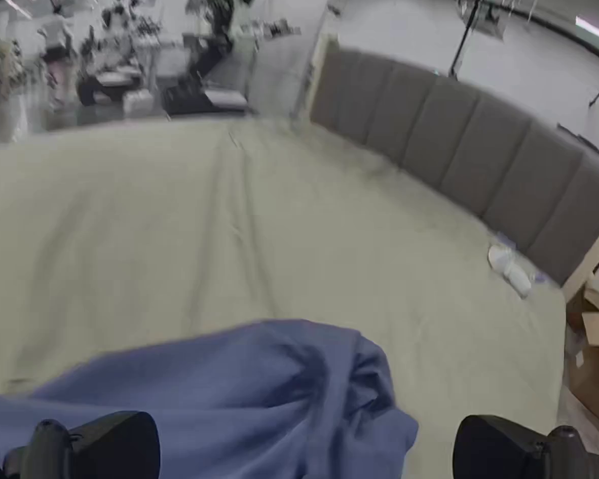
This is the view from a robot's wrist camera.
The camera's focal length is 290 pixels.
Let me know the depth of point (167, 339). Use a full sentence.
Point (167, 339) appears at a camera distance of 8.7 inches.
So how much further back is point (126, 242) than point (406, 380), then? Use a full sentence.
The depth of point (126, 242) exceeds that of point (406, 380) by 2.3 inches.
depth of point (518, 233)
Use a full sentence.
Point (518, 233) is at a depth of 26.1 inches.
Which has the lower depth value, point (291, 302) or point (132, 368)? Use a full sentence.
Comparing point (291, 302) and point (132, 368), the smaller distance from the camera belongs to point (132, 368).
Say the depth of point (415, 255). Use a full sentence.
The depth at point (415, 255) is 18.1 inches.
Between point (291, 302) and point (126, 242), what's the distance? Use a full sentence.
The straight-line distance between point (291, 302) and point (126, 242) is 8.2 inches.
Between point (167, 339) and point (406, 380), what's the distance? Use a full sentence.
The straight-line distance between point (167, 339) and point (406, 380) is 9.0 inches.
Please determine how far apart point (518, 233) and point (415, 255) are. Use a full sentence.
The actual distance between point (518, 233) and point (415, 255) is close to 18.5 inches.
